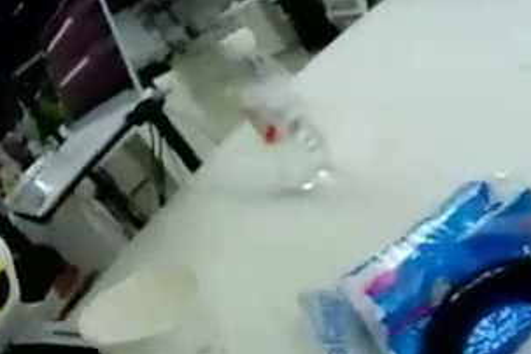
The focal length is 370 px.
Prompt: Camera distance of the bottle (cm)? No need to be exact. Say it as you would aloud.
Response: thirty-three centimetres

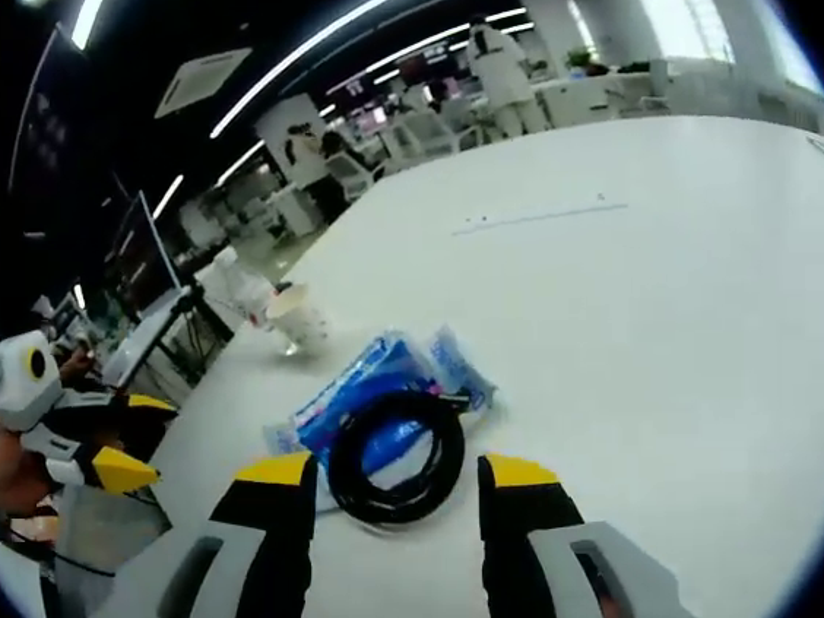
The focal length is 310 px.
Prompt: Camera distance of the cup (cm)? No need to be exact. Say it as you would aloud.
Response: thirty-five centimetres

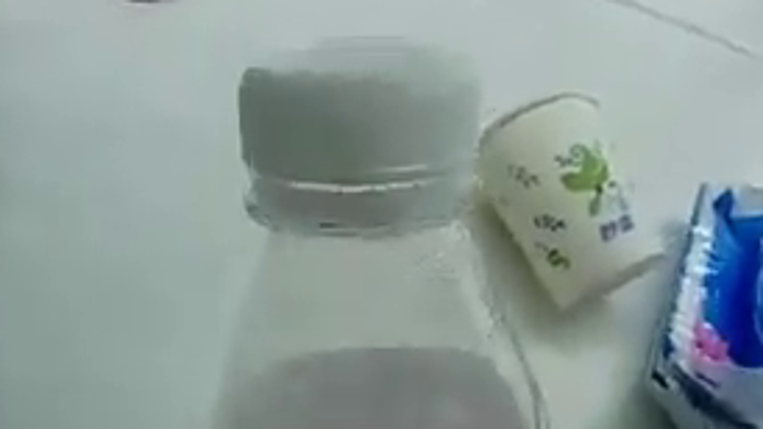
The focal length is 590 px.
Prompt: Camera distance of the paper cup (cm)? No need to be exact. Say it as you would aloud.
Response: twenty-four centimetres

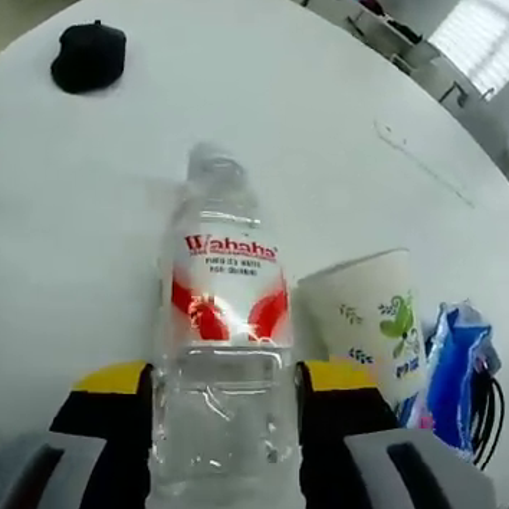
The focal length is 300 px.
Prompt: Camera distance of the plastic bottle (cm)? No need to be exact. Say it as you would aloud.
Response: twelve centimetres

